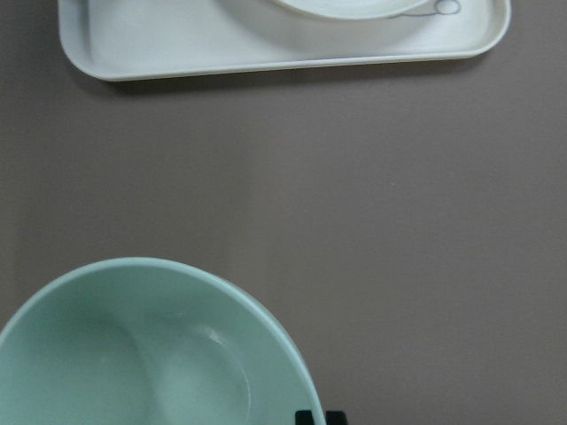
Prompt: depth of the point at (413, 138)
A rough figure will do.
Response: 283 mm

Prompt: The point at (508, 307) — depth? A rough figure will do.
Response: 277 mm

Prompt: For the log: distance between the point at (195, 349) and the point at (166, 173)? A rough figure will do.
Response: 127 mm

Prompt: Work out which of the point at (195, 349) and the point at (531, 342) is closer to the camera.
Response: the point at (195, 349)

Prompt: What distance is the point at (141, 101) from the camera at? A rough figure will do.
Response: 281 mm

